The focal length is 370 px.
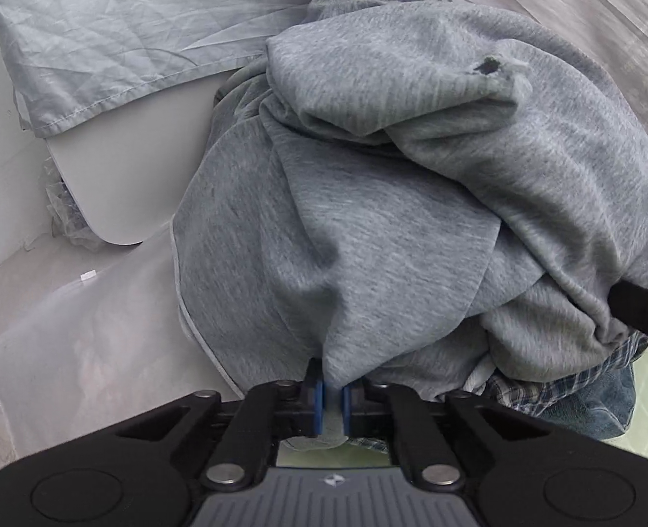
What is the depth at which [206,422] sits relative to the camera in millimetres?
81

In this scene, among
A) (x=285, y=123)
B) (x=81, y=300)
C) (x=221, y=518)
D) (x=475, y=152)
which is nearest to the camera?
(x=221, y=518)

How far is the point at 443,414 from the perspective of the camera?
0.088m

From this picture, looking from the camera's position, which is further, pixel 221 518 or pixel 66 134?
pixel 66 134

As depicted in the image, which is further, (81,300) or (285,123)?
(81,300)

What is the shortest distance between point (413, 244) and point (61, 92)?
247 mm

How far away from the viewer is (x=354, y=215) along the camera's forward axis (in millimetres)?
119

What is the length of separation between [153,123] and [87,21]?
107mm

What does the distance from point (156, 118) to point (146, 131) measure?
0.043ft

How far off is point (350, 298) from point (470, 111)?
0.070 m

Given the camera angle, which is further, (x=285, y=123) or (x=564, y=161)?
(x=285, y=123)

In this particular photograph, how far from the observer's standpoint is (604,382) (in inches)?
8.95

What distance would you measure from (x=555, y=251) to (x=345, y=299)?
0.077 m

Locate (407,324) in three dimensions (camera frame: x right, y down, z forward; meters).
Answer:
(0.026, 0.019, 0.110)

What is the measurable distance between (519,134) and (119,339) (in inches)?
11.56

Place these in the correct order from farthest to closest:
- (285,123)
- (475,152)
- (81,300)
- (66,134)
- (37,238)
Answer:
(37,238) > (81,300) > (66,134) > (285,123) > (475,152)

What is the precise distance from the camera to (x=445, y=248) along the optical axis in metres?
0.113

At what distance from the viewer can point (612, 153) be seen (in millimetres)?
118

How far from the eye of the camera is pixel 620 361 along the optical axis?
0.149 metres

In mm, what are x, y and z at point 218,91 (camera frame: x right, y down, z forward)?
(-89, -146, 276)

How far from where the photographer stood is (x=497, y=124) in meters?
0.101

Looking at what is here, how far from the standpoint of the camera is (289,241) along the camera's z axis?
0.427 feet

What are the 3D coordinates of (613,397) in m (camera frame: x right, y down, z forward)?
(0.247, 0.110, 0.222)
